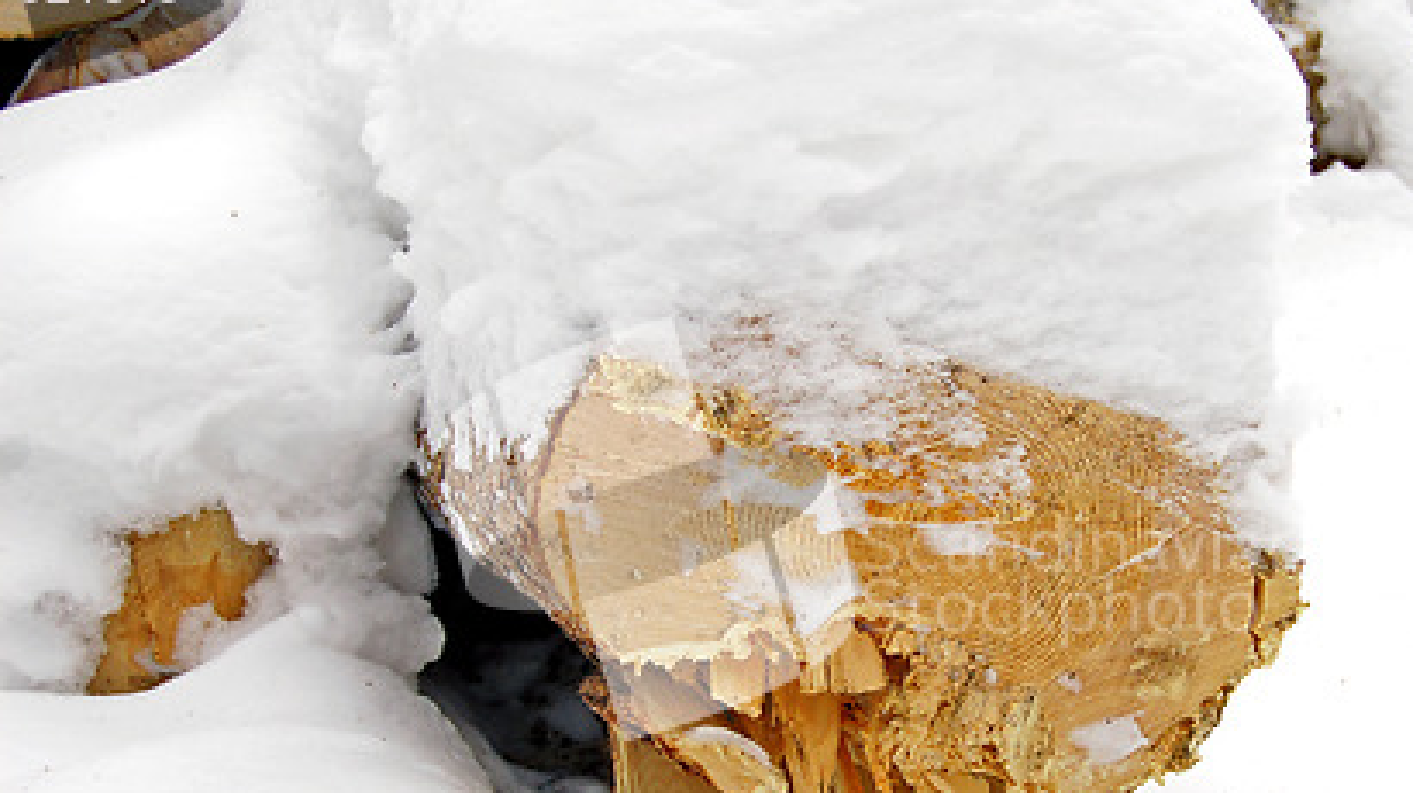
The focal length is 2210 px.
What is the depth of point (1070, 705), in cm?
115.5
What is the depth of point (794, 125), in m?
1.033
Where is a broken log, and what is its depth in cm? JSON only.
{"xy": [883, 639], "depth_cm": 113.0}
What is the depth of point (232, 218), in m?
1.318
